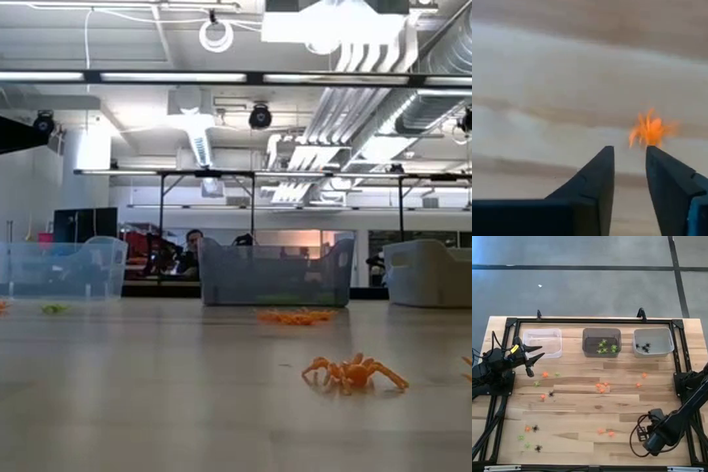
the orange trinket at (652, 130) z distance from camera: 0.151 meters.
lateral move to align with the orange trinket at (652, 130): 0.018 meters to the right.
